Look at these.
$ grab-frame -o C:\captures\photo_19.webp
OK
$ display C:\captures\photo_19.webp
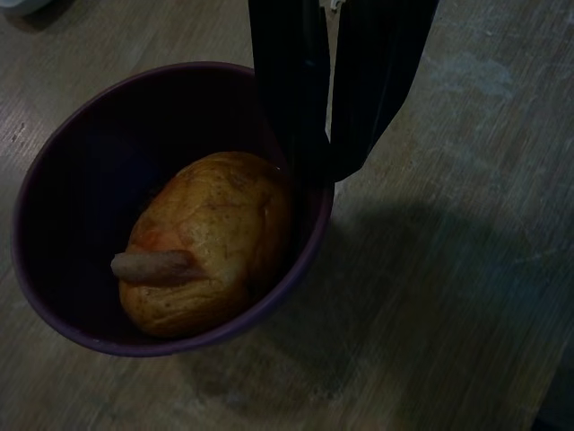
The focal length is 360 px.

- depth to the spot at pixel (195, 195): 0.115 meters
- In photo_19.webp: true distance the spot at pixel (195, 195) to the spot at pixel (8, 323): 0.137 meters
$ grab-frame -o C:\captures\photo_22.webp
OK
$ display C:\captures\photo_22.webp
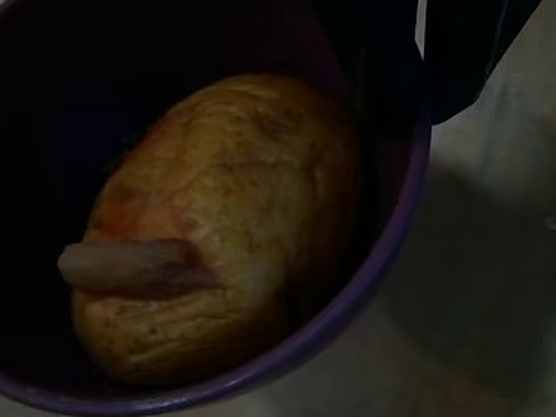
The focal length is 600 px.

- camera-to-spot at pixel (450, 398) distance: 0.146 meters
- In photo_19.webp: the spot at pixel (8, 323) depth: 0.175 meters
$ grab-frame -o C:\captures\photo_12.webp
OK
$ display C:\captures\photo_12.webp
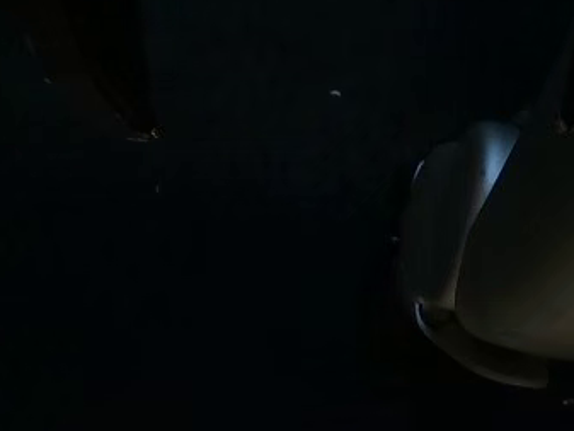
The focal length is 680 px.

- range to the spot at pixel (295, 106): 0.649 meters
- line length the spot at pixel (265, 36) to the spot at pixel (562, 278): 0.562 meters
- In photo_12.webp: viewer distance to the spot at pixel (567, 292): 0.143 meters
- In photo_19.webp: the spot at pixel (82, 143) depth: 0.132 meters
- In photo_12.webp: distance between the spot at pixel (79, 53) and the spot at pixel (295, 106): 0.572 meters
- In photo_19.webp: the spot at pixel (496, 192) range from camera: 0.167 meters
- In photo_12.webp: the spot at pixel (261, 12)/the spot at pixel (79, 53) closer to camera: The spot at pixel (79, 53)
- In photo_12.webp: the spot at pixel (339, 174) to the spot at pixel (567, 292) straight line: 0.493 meters
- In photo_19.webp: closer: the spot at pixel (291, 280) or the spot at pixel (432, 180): The spot at pixel (291, 280)
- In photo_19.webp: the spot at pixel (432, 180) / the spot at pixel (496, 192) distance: 0.030 meters
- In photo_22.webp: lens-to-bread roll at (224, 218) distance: 0.107 meters
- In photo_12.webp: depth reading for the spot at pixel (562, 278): 0.142 meters
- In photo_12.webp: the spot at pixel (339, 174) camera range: 0.633 meters
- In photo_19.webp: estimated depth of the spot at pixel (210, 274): 0.109 meters
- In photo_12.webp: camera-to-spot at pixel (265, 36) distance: 0.664 meters
